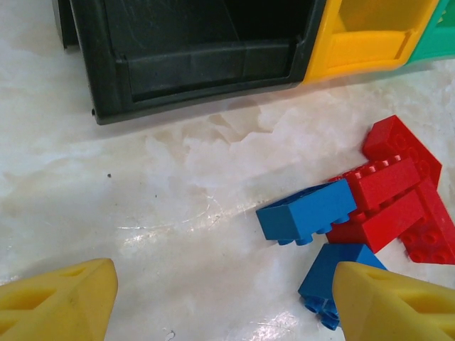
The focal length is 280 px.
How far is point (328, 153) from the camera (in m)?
0.210
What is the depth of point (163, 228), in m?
0.145
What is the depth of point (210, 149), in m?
0.167
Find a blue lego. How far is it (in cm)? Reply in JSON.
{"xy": [307, 212], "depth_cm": 14.8}
